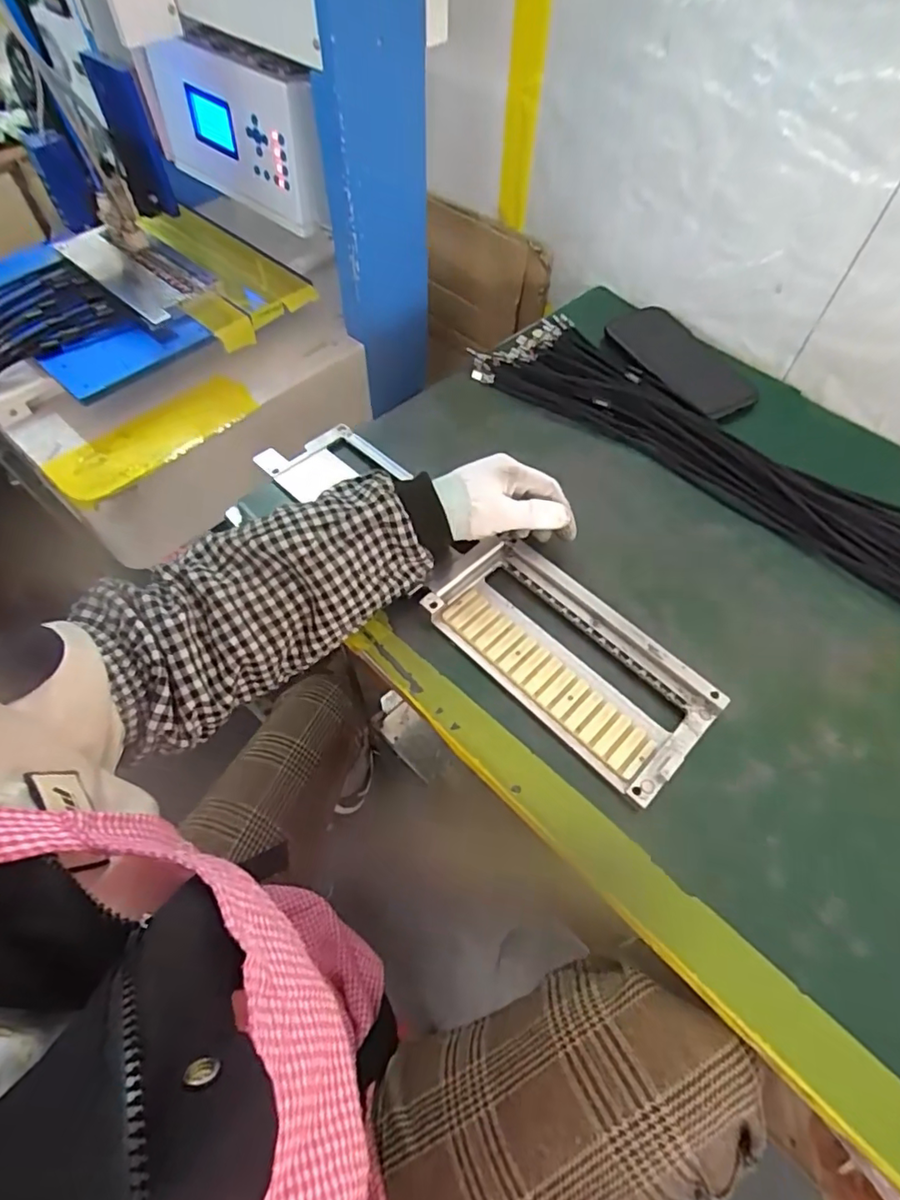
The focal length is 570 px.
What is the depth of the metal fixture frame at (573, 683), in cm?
39.4
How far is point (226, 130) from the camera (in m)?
0.58
